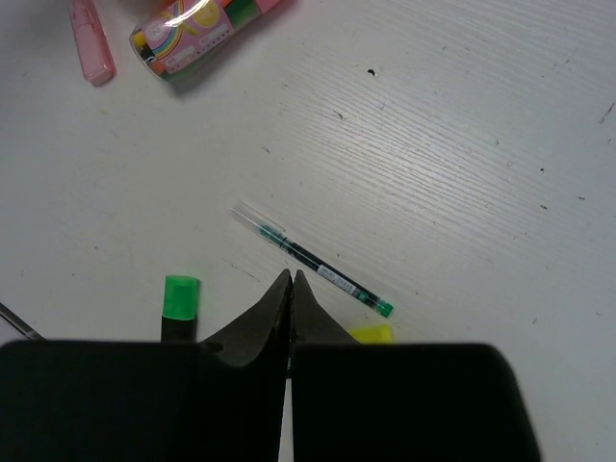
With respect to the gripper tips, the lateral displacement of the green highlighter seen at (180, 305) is 9.3 cm left.
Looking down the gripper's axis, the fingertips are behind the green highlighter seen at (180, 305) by 6.0 cm.
